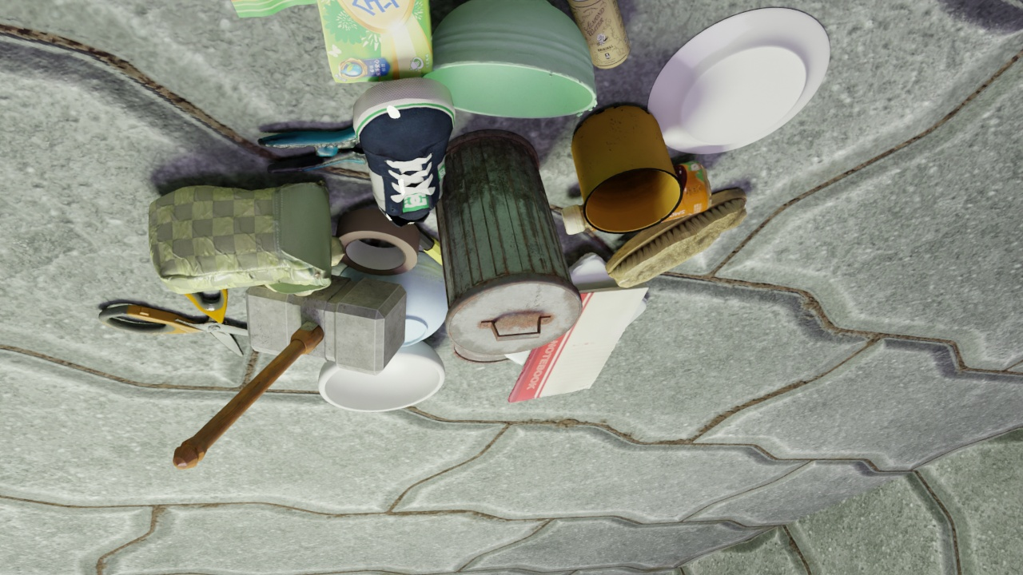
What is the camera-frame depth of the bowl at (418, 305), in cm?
92.3
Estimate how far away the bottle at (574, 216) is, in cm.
84.0
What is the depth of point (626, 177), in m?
0.72
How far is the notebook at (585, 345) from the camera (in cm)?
102.1
